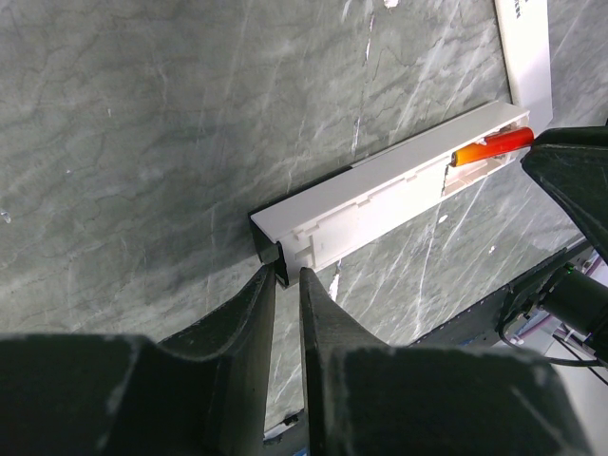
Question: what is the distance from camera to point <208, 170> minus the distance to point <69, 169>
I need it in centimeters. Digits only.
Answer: 2.4

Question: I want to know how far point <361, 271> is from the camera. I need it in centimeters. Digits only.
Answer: 21.7

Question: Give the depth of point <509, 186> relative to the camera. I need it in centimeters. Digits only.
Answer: 27.2

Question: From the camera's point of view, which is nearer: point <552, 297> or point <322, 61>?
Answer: point <322, 61>

